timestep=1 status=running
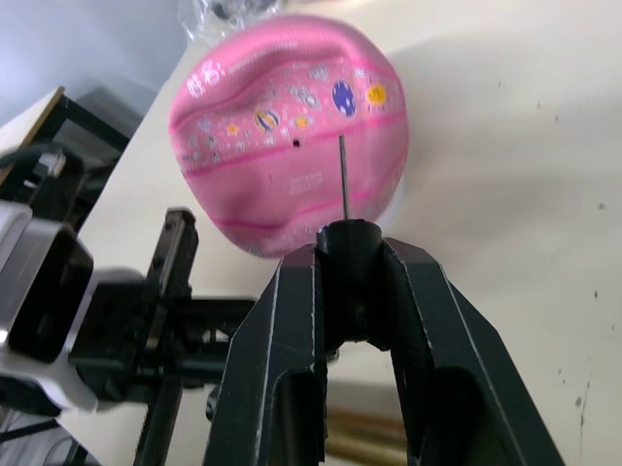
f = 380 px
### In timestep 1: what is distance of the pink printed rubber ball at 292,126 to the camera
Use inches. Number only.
10.2

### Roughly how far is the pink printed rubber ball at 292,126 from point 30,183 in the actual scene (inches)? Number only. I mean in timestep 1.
6.4

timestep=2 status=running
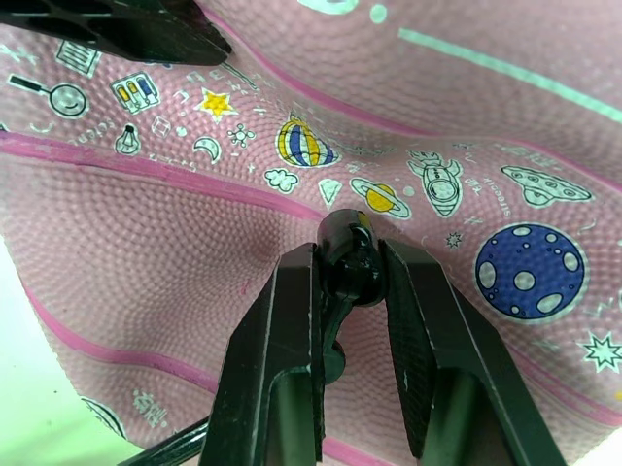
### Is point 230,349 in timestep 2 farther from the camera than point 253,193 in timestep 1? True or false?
False.

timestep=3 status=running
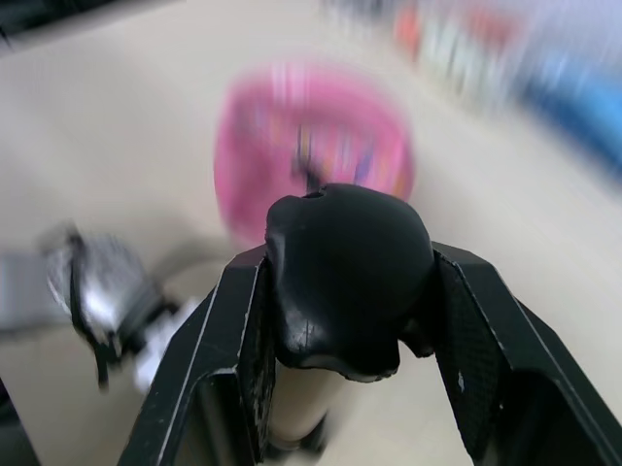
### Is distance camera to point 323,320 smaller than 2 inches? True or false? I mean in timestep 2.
False.

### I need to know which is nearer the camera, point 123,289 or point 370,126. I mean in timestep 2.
point 370,126

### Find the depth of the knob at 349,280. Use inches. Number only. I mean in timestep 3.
2.9

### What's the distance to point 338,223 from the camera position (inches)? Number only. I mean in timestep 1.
3.7

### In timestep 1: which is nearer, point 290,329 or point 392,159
point 290,329

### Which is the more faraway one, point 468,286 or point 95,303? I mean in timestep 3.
point 95,303

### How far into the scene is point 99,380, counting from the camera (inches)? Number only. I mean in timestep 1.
6.2

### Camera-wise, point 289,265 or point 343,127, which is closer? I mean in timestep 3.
point 289,265

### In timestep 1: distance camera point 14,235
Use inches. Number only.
4.8

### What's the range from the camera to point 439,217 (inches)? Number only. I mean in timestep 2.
4.0

